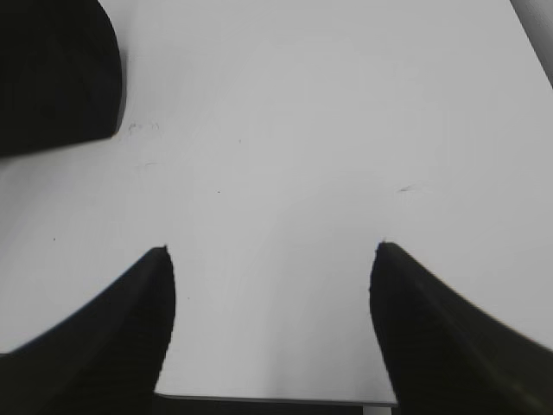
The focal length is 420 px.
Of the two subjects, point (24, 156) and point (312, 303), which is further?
point (24, 156)

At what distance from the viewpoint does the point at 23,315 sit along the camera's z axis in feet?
1.14

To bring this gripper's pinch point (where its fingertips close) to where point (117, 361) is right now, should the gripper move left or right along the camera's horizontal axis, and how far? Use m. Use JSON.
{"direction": "left", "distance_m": 0.029}

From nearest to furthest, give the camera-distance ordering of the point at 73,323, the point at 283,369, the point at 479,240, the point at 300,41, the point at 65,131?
the point at 73,323 < the point at 283,369 < the point at 479,240 < the point at 65,131 < the point at 300,41

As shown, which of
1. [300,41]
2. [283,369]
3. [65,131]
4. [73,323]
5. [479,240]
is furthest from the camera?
[300,41]

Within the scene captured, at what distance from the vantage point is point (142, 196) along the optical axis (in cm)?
40.8

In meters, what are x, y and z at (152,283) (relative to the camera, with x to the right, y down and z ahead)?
(-0.029, 0.021, 0.099)

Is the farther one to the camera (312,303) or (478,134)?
(478,134)

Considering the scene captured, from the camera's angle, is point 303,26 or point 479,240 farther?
point 303,26

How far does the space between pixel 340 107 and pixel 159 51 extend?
0.24m

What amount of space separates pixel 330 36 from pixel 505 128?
0.23m

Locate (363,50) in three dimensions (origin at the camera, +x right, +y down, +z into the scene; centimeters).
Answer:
(10.2, -17.0, 51.3)

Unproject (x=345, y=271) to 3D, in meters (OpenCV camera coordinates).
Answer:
(0.056, 0.068, 0.358)

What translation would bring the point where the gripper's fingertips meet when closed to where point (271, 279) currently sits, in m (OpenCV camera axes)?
(-0.005, 0.049, 0.236)

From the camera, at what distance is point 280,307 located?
344 mm

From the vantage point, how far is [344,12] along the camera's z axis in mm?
556

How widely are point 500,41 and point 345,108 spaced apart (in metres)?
0.22

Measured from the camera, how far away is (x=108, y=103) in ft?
1.43

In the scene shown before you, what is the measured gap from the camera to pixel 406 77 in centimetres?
48.4

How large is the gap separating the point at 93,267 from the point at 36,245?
62 millimetres

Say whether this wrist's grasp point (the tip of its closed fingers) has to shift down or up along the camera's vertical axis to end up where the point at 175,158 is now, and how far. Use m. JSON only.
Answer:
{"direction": "up", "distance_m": 0.059}

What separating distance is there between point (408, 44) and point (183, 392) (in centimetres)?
44.5

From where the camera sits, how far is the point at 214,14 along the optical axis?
1.853 feet

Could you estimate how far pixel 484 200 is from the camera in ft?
1.28

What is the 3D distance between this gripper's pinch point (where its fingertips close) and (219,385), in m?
0.23

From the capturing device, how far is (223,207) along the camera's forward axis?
0.40 meters
